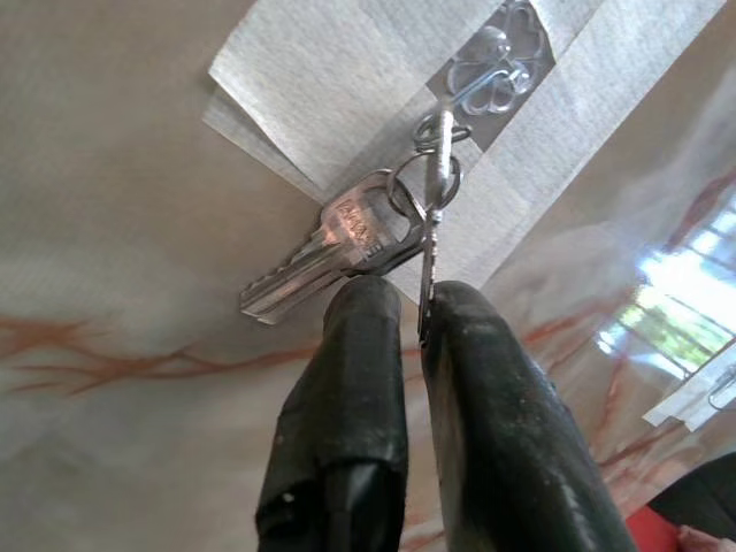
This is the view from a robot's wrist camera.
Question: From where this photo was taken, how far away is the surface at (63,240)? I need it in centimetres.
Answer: About 8.4 centimetres

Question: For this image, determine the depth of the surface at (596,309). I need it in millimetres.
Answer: About 181 millimetres

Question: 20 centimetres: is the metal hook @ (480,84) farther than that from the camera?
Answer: No

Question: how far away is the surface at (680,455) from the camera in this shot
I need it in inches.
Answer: About 14.2 inches

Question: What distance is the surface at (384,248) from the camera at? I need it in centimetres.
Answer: About 11.5 centimetres

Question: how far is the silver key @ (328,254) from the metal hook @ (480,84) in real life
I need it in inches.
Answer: About 2.0 inches

